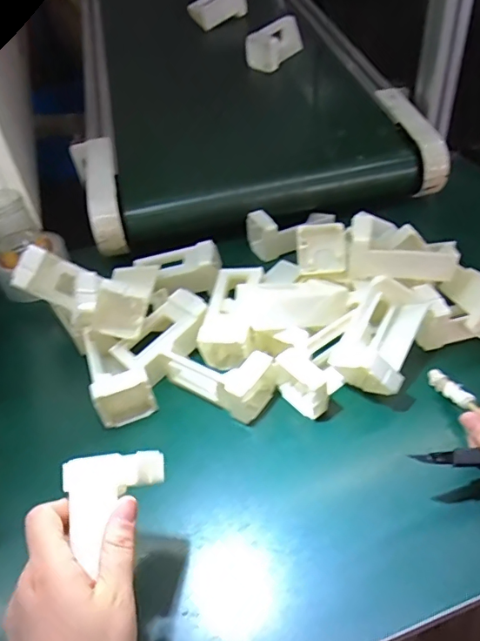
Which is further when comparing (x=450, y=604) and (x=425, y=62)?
(x=425, y=62)

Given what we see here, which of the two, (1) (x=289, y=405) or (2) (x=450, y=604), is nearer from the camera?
(2) (x=450, y=604)

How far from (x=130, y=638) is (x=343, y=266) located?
15.46 inches

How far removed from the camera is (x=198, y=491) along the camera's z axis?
0.441 meters

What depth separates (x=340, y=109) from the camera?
2.450 ft

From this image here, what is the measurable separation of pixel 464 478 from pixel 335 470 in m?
0.106

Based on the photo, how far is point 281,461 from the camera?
45.2 cm

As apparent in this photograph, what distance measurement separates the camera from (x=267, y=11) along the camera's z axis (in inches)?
45.78

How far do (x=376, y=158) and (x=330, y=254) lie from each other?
0.636 ft

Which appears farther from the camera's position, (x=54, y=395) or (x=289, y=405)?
(x=54, y=395)

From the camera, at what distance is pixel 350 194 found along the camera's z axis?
0.680m

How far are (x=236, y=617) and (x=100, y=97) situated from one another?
0.764 meters

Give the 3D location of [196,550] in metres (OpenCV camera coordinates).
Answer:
(-0.035, 0.185, 0.402)

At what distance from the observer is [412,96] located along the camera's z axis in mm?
758

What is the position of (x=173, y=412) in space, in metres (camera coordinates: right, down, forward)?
(-0.068, 0.094, 0.512)

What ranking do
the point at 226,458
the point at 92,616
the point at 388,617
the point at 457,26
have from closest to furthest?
the point at 92,616, the point at 388,617, the point at 226,458, the point at 457,26

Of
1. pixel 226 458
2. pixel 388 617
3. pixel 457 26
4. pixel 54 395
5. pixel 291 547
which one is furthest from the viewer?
pixel 54 395

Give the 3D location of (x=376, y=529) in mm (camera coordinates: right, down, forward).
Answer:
(111, 169, 403)

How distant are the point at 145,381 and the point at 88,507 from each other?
16.9cm

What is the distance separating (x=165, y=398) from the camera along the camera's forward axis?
20.64 inches

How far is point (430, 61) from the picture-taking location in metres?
0.694

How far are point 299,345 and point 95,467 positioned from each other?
0.229 m

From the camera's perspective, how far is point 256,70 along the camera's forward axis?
826 millimetres
